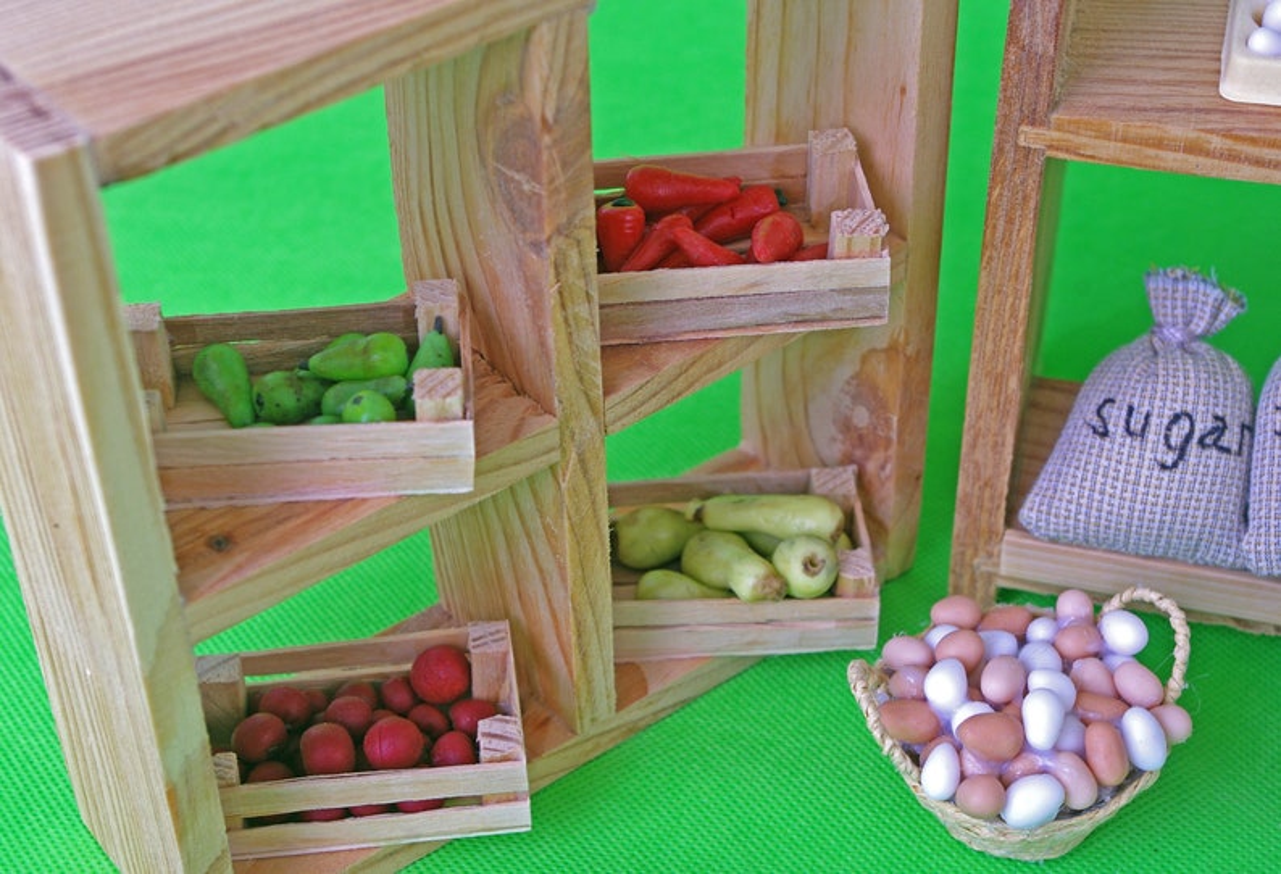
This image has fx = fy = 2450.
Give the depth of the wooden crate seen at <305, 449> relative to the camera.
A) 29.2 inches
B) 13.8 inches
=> B
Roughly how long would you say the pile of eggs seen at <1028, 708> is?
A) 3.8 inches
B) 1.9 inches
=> B
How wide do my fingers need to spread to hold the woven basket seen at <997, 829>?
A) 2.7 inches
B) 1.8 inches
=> B
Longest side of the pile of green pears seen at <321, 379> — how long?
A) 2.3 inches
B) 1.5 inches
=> B
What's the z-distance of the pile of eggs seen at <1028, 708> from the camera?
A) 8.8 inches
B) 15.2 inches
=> B
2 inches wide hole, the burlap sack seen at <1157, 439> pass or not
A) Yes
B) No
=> A
